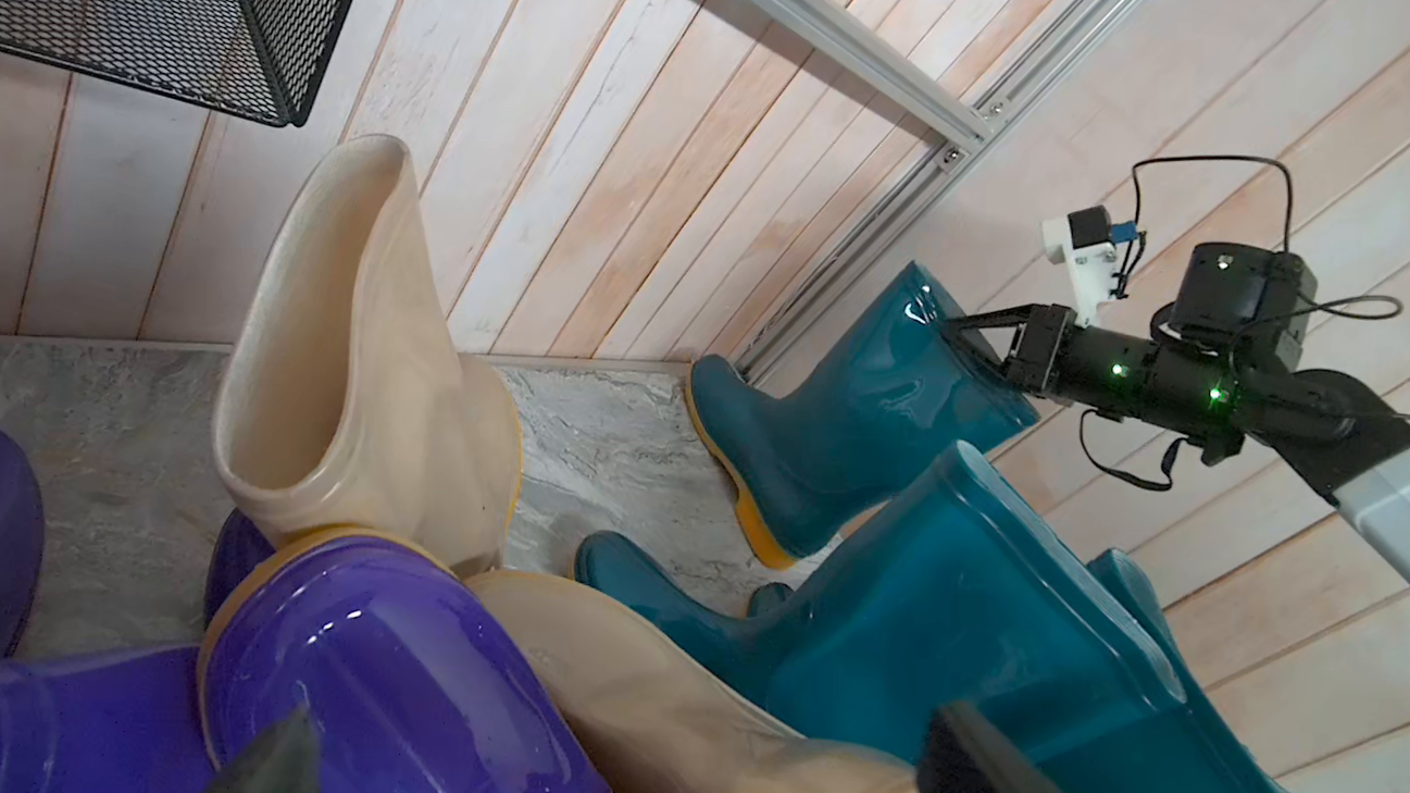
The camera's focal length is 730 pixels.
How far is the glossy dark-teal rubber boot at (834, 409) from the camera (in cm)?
65.0
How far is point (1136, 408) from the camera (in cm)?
52.2
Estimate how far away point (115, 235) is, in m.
0.430
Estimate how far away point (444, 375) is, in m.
0.339
